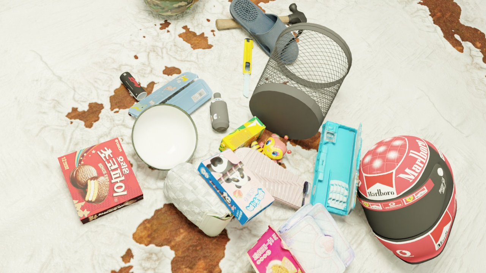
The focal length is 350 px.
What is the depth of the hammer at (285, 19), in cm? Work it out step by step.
Opposite edges: (216, 27), (303, 12)
Real size across the line of sight: about 28.5 cm
Apparent size = sqrt((303 - 216)^2 + (27 - 12)^2) = 88 px
Distance from the camera = focal length * real size / apparent size = 350 * 28.5 / 88 = 113.4 cm
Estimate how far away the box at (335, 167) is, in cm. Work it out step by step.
Opposite edges: (343, 125), (331, 213)
Real size across the line of sight: about 21.2 cm
Apparent size = sqrt((343 - 331)^2 + (213 - 125)^2) = 89 px
Distance from the camera = focal length * real size / apparent size = 350 * 21.2 / 89 = 83.4 cm
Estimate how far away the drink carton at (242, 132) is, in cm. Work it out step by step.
Opposite edges: (220, 151), (262, 123)
Real size across the line of sight: about 12.9 cm
Apparent size = sqrt((262 - 220)^2 + (151 - 123)^2) = 50 px
Distance from the camera = focal length * real size / apparent size = 350 * 12.9 / 50 = 90.3 cm
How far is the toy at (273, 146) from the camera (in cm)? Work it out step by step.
Opposite edges: (251, 144), (282, 161)
Real size across the line of sight: about 9.2 cm
Apparent size = sqrt((282 - 251)^2 + (161 - 144)^2) = 35 px
Distance from the camera = focal length * real size / apparent size = 350 * 9.2 / 35 = 92.0 cm
